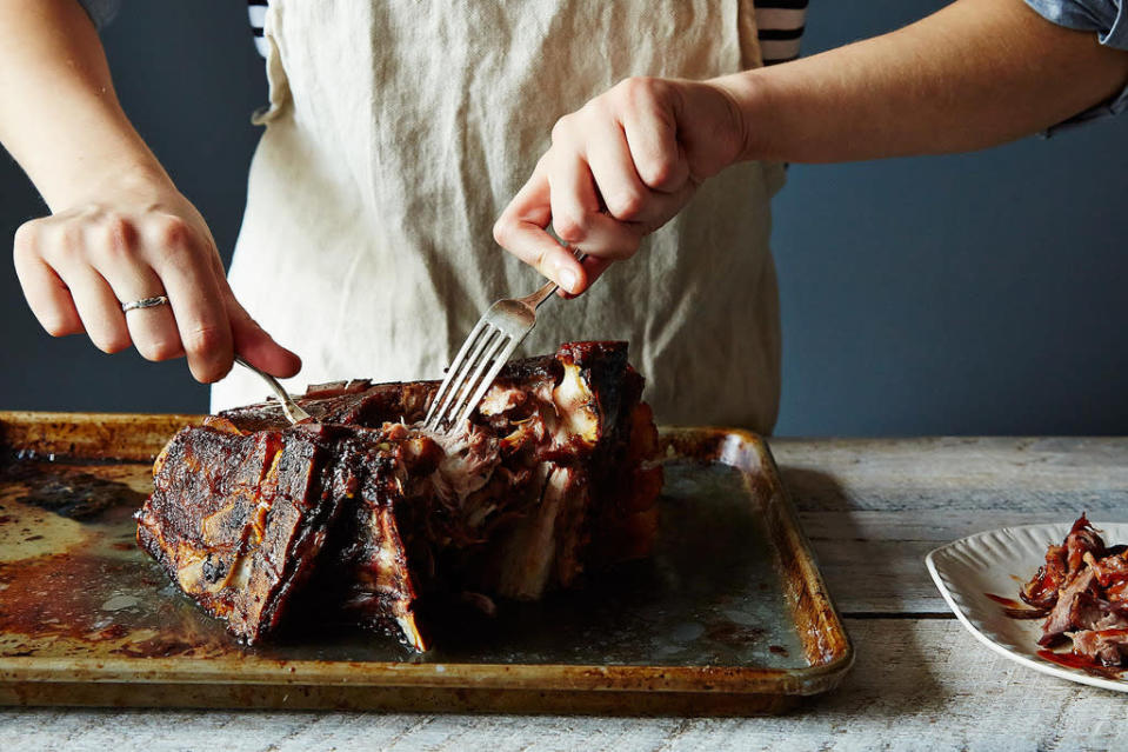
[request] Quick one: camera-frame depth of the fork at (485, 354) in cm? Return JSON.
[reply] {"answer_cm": 80.3}
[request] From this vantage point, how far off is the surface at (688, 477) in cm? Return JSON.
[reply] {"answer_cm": 93.8}
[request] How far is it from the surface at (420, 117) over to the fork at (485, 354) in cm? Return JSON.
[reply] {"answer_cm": 21.6}
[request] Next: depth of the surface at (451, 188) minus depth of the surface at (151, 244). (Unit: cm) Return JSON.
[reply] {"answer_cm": 19.3}
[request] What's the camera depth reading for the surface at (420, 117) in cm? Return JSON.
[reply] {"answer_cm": 96.7}
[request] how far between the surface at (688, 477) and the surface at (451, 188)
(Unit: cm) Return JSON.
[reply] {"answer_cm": 20.8}
